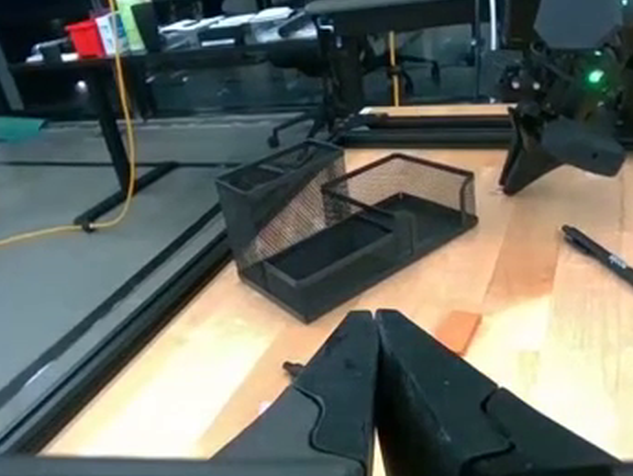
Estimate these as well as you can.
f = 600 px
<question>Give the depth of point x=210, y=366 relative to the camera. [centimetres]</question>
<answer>About 43.6 cm.</answer>
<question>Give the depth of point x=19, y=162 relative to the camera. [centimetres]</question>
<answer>About 385.3 cm.</answer>
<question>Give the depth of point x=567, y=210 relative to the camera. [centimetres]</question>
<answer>About 55.8 cm.</answer>
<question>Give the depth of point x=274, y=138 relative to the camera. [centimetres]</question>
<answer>About 348.3 cm.</answer>
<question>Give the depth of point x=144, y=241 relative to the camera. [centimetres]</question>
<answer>About 254.8 cm.</answer>
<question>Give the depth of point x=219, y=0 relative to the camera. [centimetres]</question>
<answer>About 338.3 cm.</answer>
